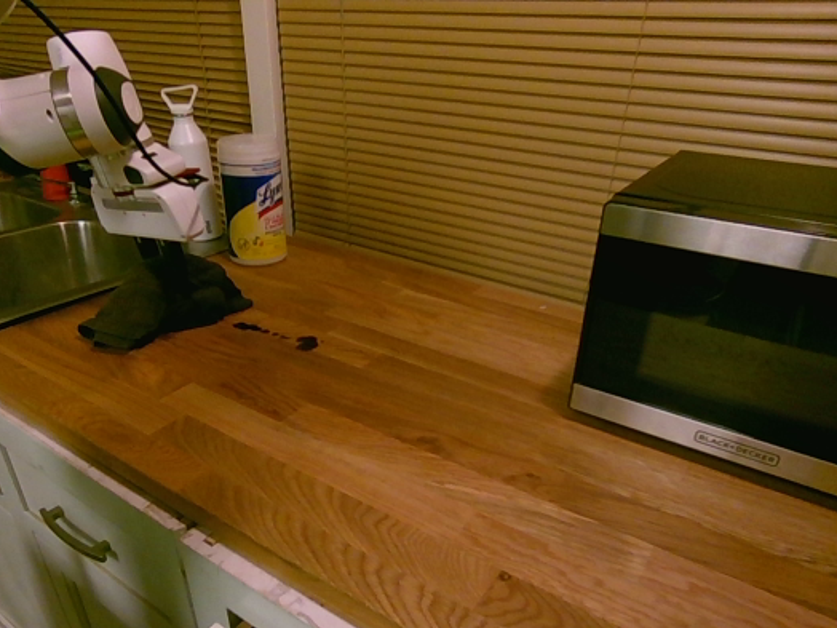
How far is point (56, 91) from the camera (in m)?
0.677
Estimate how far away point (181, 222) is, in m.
0.812
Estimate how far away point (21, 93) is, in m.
0.678
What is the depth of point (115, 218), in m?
0.897
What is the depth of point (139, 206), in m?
0.848
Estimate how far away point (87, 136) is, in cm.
69.8
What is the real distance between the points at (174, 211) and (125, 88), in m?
0.147
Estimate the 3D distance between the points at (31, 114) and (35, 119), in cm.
0.6
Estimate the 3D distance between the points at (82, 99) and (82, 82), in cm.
1.9
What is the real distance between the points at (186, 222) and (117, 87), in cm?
17.4
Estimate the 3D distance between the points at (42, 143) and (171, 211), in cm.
15.8
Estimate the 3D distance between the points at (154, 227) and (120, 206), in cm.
7.4
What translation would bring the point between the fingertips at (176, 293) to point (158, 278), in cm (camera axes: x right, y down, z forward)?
-2.5, -2.1, -0.4
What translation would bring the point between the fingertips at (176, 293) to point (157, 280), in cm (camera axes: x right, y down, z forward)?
-2.7, -1.8, -0.5
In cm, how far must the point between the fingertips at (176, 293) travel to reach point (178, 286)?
3.6
